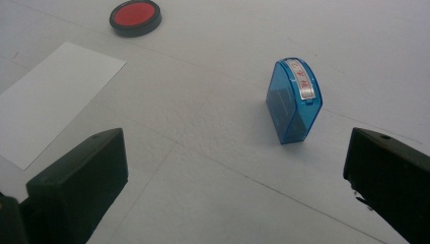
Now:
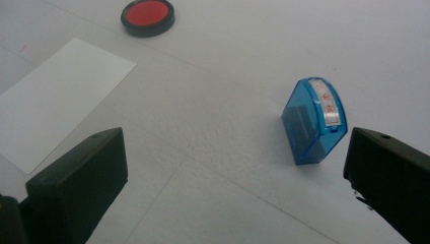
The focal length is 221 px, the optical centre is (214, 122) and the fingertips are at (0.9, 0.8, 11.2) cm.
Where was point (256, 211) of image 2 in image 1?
[243, 190]
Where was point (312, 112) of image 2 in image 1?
[289, 91]
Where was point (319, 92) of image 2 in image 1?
[295, 69]
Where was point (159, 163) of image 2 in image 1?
[150, 151]
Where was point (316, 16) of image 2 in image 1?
[297, 7]
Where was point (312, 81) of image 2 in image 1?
[289, 61]
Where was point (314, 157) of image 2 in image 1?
[298, 135]
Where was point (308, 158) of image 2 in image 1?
[292, 136]
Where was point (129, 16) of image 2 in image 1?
[117, 18]
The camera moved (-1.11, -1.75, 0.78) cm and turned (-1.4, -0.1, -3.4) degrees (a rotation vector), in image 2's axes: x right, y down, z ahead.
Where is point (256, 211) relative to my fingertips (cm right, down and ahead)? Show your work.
In image 1: (243, 190)
Lens distortion: small
Without the rotation = (243, 190) rotated by (1.4, 0.1, 3.4) degrees = (239, 186)
Disparity in y = 186 - 211 = -25 px
Pixels from centre = 186 - 122 = 64 px
Depth = (focal length × move down - pixels from centre × move ahead) / disparity = (221 × (-1.75) - 64 × 0.78) / (-25) = (-386.75 - 49.92) / (-25) = -436.67 / (-25) = 17.5 cm
Right of the camera = (x - centre x) × depth / focal length = (256 - 214) × 17.5 / 221 = 3.3 cm
Down from the camera = (y - centre y) × depth / focal length = (211 - 122) × 17.5 / 221 = 7.0 cm
Offset = (right, down, depth) - fingertips = (3.3, 7.0, 17.5) - (0.9, 0.8, 11.2) = (2.4, 6.2, 6.3) cm
If I closed now, would that point be between the fingertips? no
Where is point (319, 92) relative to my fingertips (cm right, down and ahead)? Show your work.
In image 1: (295, 69)
Lens distortion: small
Without the rotation = (295, 69) rotated by (1.4, 0.1, 3.4) degrees = (299, 68)
Disparity in y = 68 - 92 = -24 px
Pixels from centre = 68 - 122 = -54 px
Depth = (focal length × move down - pixels from centre × move ahead) / disparity = (221 × (-1.75) - (-54) × 0.78) / (-24) = (-386.75 - (-42.12)) / (-24) = -344.63 / (-24) = 14.4 cm
Right of the camera = (x - centre x) × depth / focal length = (319 - 214) × 14.4 / 221 = 6.8 cm
Down from the camera = (y - centre y) × depth / focal length = (92 - 122) × 14.4 / 221 = -2.0 cm
Offset = (right, down, depth) - fingertips = (6.8, -2.0, 14.4) - (0.9, 0.8, 11.2) = (5.9, -2.8, 3.2) cm
If I closed now, would that point be between the fingertips? no
